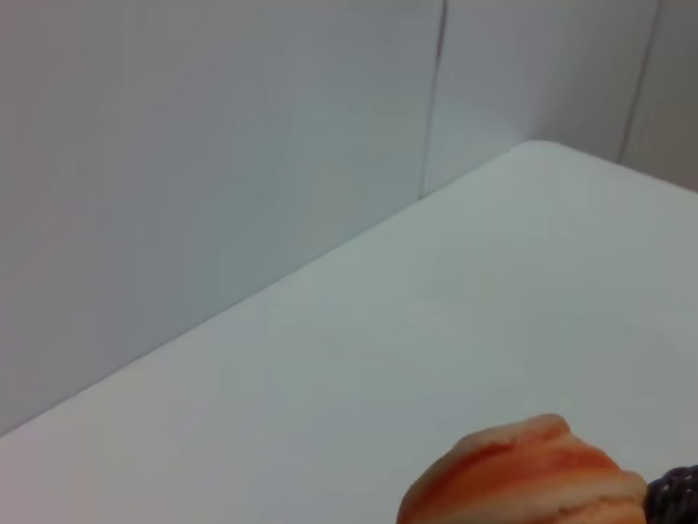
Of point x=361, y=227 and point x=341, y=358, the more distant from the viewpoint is point x=361, y=227.
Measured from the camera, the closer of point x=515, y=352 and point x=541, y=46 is point x=515, y=352.
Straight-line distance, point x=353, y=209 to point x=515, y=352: 187 mm.
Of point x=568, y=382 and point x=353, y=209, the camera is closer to point x=568, y=382.
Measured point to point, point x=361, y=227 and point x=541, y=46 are 289 mm apart.
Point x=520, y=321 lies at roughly 712 mm from the camera.
